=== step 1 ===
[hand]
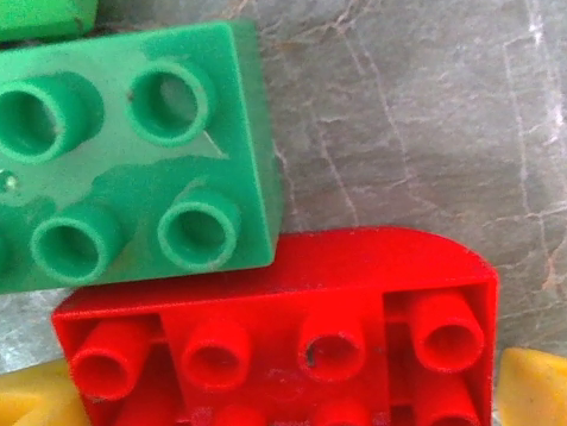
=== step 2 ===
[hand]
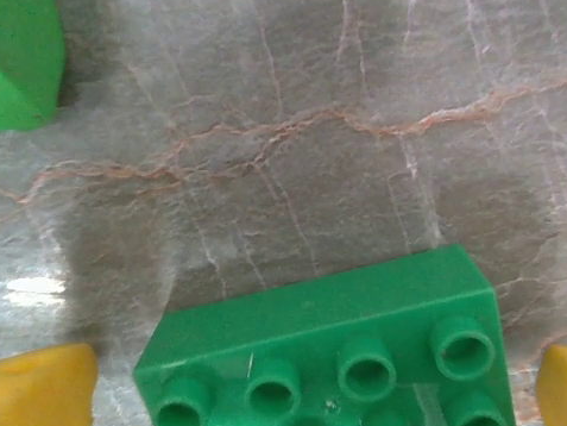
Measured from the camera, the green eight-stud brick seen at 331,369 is 8.1 centimeters away.
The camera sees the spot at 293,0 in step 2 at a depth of 7.9 centimeters.
